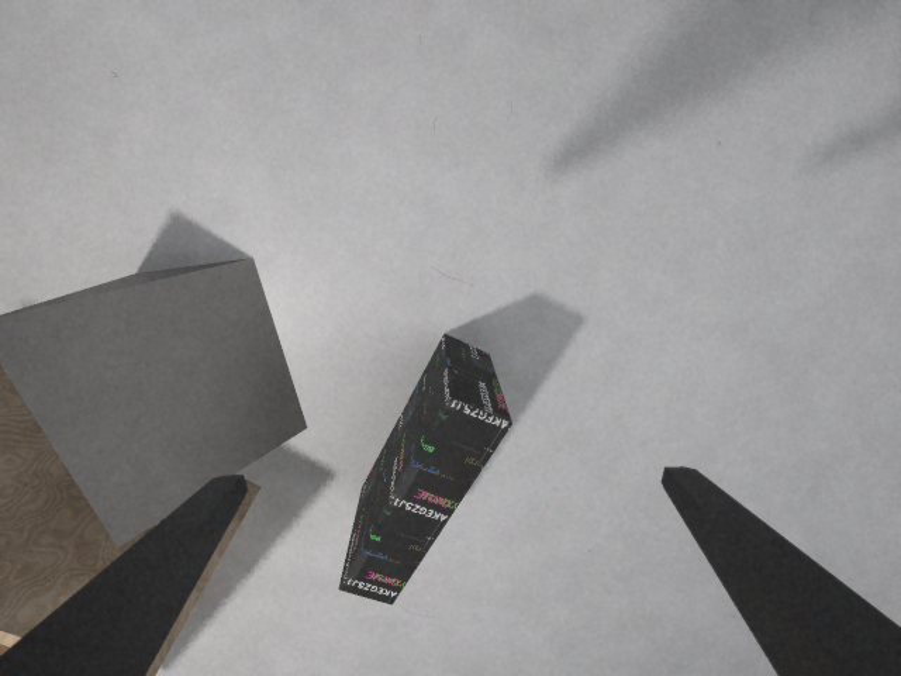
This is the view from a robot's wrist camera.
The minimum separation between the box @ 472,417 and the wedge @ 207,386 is 0.05 metres.
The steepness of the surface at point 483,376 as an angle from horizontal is 90 degrees.
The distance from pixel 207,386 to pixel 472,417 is 0.15 metres.
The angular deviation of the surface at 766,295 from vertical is 90 degrees.
